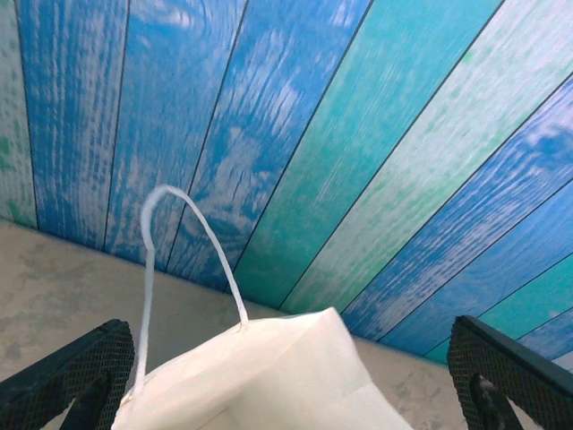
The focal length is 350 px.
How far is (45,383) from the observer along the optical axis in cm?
6.4

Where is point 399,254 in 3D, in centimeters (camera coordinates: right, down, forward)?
(15.1, 5.3, 47.4)

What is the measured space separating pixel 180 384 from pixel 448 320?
46.5cm

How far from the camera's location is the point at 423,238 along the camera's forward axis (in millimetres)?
452

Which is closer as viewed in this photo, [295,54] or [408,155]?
[295,54]

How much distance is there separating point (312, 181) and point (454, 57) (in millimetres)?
186

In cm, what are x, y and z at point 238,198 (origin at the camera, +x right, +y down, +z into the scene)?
(-6.2, -2.1, 43.6)

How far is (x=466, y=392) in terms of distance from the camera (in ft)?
0.287

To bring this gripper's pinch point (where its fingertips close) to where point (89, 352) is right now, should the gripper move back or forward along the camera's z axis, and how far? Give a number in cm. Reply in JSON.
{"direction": "back", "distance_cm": 1.9}

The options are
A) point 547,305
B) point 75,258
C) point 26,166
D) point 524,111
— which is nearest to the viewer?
point 524,111

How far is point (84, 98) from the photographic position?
366mm

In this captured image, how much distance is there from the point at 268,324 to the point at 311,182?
0.687 feet

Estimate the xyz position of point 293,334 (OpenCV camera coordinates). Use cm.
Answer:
(0.4, 9.1, 26.8)

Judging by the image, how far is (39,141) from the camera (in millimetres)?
405

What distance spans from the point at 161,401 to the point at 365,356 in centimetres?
40.0

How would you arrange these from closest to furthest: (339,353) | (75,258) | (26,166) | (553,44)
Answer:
(339,353) → (553,44) → (26,166) → (75,258)

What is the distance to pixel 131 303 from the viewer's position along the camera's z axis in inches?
18.41

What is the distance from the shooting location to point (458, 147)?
1.197 ft

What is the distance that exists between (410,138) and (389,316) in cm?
31.7

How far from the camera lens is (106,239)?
505 mm

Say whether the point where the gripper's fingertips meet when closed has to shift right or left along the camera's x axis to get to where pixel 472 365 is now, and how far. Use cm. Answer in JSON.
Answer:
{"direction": "right", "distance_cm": 4.4}

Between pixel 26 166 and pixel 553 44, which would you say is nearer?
pixel 553 44

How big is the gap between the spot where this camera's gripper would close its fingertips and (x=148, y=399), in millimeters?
159

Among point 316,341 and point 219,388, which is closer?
point 316,341

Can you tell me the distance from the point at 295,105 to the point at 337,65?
0.056m

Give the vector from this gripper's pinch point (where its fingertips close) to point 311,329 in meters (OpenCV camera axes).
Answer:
(0.017, 0.052, 0.166)

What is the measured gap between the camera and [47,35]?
0.327 m
